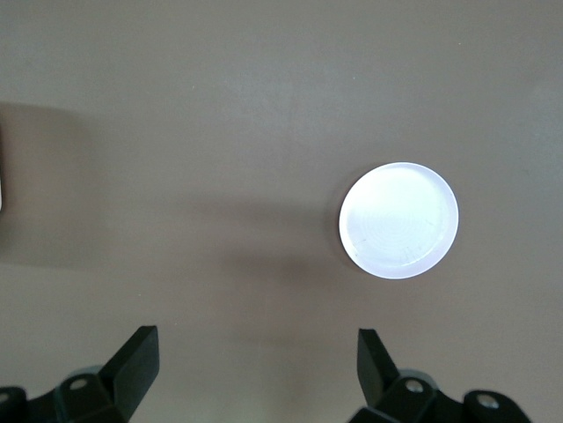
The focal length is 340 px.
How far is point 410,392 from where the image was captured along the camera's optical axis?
10.1cm

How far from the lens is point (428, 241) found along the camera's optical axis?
54.6cm

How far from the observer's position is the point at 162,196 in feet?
1.786

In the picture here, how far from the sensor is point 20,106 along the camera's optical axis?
521mm

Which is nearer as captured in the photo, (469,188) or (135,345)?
(135,345)

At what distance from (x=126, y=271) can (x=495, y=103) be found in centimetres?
64.6

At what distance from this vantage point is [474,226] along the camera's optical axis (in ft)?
1.797

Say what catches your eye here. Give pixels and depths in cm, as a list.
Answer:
- empty white plate (398, 221): 54.3 cm

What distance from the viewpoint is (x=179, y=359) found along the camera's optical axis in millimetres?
597

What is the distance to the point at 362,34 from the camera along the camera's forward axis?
49.8 centimetres

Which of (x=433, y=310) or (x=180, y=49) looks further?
(x=433, y=310)

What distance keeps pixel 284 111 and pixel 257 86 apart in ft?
0.180

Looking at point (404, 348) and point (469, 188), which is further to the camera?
point (404, 348)

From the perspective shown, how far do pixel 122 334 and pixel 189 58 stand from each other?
0.471 metres

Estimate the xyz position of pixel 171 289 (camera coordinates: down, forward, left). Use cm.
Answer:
(12.9, 57.3, 18.9)

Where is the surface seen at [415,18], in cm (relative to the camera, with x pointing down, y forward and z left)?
(-28.4, 49.3, -19.3)

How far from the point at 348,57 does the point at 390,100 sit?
0.290 feet

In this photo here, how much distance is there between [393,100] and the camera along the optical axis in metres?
0.514
